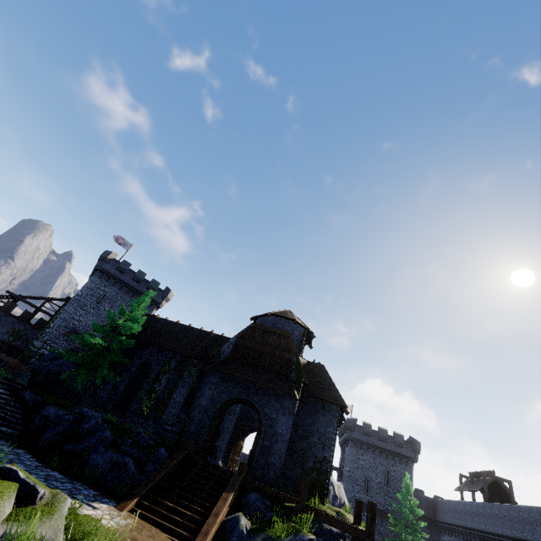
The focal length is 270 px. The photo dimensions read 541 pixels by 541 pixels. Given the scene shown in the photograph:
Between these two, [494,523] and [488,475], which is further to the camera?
[488,475]

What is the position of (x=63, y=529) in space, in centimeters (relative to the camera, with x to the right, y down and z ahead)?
(-499, 626, 653)

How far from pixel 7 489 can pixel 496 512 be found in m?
43.1

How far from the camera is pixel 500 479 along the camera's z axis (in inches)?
1299

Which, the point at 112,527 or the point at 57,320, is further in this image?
the point at 57,320

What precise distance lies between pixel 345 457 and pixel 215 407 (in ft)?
133

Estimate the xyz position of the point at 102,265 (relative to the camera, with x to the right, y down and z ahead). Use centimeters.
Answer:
(-2425, -67, 3909)

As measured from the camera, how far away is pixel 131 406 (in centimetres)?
2042

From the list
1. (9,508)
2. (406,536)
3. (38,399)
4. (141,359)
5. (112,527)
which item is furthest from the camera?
(406,536)

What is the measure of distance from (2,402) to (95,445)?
18.2ft

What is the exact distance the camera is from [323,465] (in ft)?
57.3

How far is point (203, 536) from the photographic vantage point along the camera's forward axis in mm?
9070

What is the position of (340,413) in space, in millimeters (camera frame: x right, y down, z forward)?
(5108, 10494, 19812)

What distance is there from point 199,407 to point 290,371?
6.28 meters

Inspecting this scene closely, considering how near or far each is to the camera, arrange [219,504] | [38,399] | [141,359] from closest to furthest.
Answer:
[219,504] → [38,399] → [141,359]

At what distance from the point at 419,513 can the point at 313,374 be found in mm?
28182

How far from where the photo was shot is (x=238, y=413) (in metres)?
26.7

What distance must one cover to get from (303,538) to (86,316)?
37.2 m

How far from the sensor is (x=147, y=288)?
137 feet

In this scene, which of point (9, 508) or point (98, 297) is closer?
point (9, 508)

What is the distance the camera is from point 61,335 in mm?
33531

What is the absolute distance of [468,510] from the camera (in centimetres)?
3331

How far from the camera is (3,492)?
5898 mm
